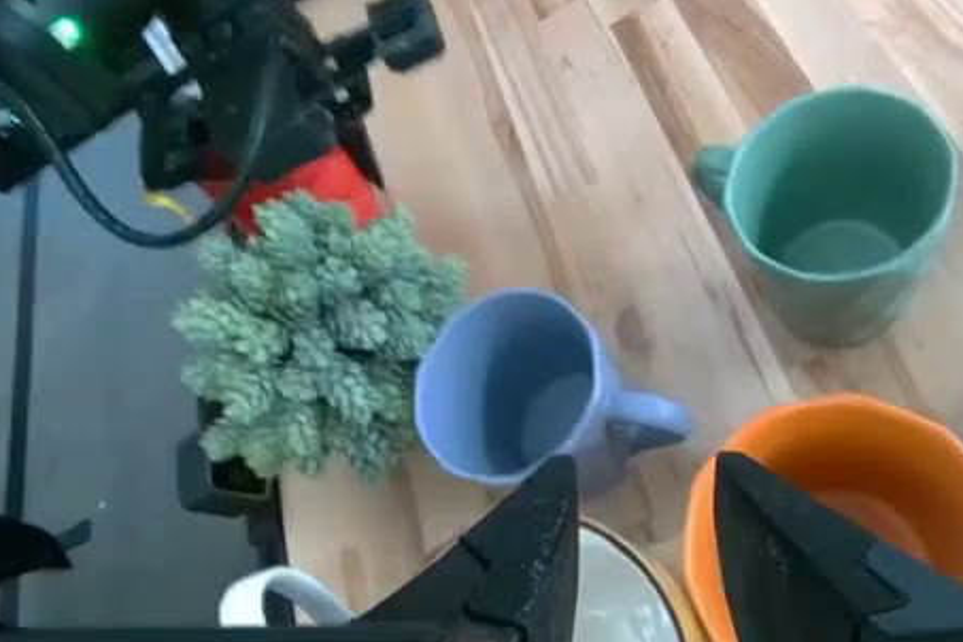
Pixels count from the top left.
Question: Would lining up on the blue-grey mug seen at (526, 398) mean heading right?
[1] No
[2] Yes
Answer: [1]

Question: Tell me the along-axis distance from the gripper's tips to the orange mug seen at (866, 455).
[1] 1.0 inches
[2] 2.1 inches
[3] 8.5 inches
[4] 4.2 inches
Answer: [4]

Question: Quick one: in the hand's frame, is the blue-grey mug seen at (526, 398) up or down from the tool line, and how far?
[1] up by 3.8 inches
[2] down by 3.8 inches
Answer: [2]

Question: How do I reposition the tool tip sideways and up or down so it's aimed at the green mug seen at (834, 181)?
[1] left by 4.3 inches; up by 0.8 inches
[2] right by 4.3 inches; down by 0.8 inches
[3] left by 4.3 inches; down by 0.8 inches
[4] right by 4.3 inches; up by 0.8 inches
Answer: [4]

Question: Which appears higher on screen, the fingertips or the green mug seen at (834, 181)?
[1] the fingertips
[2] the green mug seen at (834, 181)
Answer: [2]

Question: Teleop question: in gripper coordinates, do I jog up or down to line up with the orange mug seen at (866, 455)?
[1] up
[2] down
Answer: [2]

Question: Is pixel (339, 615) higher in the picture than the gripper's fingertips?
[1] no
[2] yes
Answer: [1]

